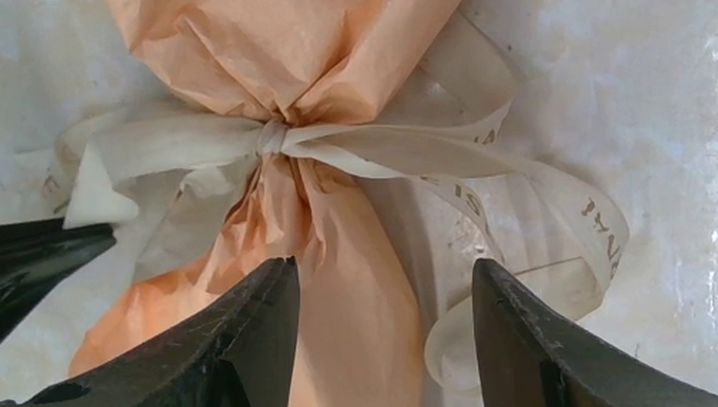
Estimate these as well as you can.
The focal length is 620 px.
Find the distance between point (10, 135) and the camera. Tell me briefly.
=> Approximately 12.4 in.
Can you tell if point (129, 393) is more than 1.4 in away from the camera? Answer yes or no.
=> Yes.
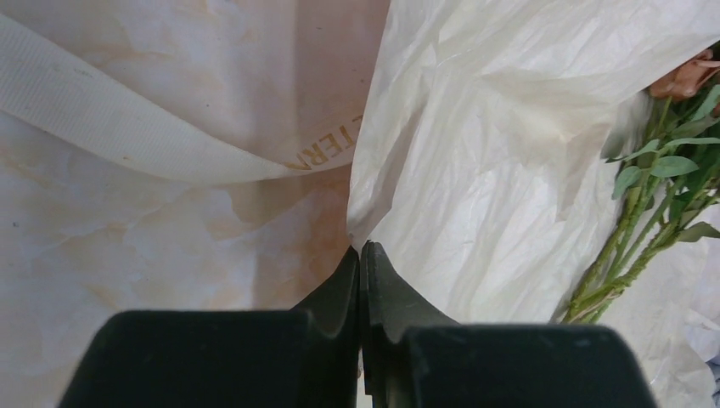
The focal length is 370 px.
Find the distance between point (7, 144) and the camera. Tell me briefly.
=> Approximately 4.3 in.
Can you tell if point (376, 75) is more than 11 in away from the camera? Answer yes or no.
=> No.
